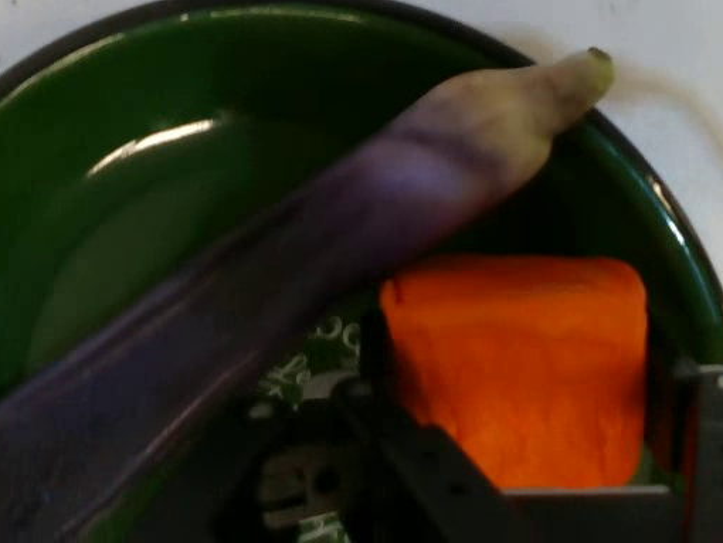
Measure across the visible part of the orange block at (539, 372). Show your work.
Physical size ≈ 4.6 cm
Opposite edges: (396, 372), (645, 372)
Apparent size = 645 − 396 = 249 px
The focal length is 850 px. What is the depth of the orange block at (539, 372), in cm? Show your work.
Distance = focal length × physical size ÷ apparent size = 850 × 4.6 ÷ 249 = 15.7 cm
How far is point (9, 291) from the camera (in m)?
0.232
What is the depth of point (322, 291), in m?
0.184
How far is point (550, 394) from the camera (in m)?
0.158
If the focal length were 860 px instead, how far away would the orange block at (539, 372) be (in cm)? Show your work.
Distance = focal length × physical size ÷ apparent size = 860 × 4.6 ÷ 249 = 15.9 cm
